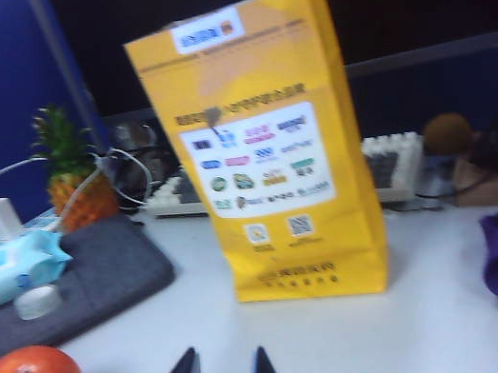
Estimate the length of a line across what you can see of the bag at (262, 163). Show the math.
Real size ≈ 15.2 cm
Opposite edges: (196, 188), (357, 128)
Apparent size = √((357 − 196)² + (188 − 128)²) = 172 px
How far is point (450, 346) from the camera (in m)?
0.333
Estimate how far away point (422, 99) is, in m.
0.661
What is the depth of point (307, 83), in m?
0.325
